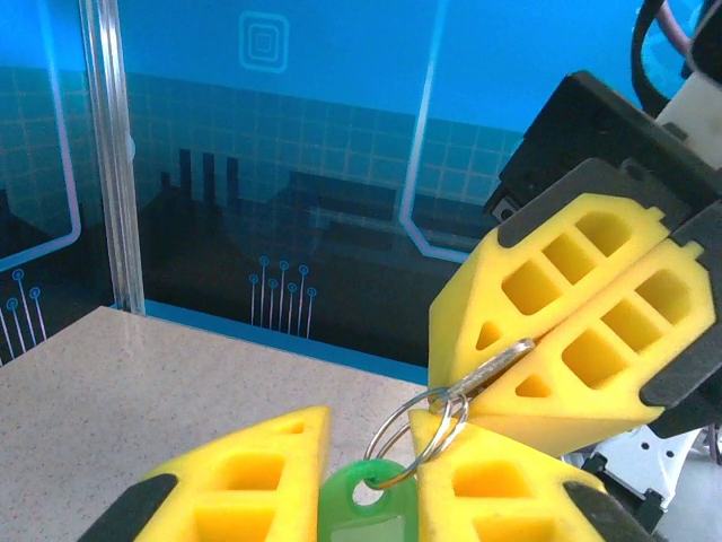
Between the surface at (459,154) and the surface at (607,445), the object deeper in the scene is the surface at (459,154).
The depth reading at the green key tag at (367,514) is 3 inches.
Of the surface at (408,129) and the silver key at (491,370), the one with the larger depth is the surface at (408,129).
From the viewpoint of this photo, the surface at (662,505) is 14 inches away.
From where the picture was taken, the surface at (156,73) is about 27 inches away.
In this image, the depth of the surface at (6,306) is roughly 25 inches.
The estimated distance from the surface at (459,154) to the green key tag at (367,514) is 24 inches.
